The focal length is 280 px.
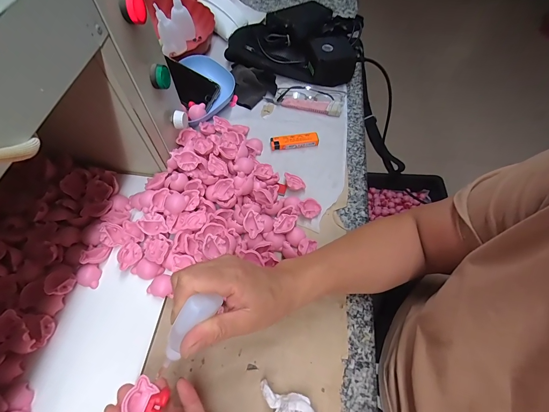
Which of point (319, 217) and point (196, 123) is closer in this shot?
point (319, 217)

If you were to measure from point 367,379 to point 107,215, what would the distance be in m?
0.384

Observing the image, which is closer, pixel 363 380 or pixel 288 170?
pixel 363 380

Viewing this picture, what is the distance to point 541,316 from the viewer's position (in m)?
0.193

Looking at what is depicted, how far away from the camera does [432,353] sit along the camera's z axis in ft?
0.875

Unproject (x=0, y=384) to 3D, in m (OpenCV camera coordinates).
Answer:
(-0.285, 0.186, 0.289)

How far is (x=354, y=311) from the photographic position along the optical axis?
1.140 ft

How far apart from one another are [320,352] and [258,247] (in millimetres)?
144

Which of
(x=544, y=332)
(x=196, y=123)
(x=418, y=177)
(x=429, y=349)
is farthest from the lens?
(x=418, y=177)

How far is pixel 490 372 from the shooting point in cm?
21.7

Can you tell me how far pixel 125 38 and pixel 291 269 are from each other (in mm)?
297

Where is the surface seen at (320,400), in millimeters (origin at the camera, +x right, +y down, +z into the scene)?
(50, 211, 301)

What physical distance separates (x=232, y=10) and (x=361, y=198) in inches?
21.00

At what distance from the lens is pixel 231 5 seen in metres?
0.632

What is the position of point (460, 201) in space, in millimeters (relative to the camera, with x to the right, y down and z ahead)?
(189, -4, 281)

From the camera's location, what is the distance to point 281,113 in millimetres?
519

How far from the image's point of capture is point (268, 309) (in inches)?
9.67

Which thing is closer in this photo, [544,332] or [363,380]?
[544,332]

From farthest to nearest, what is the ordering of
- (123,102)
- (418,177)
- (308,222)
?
(418,177) → (308,222) → (123,102)

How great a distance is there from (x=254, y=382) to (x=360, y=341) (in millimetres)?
132

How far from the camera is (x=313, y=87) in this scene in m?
0.546

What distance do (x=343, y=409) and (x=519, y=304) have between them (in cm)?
20.3

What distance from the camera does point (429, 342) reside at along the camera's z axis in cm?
27.6
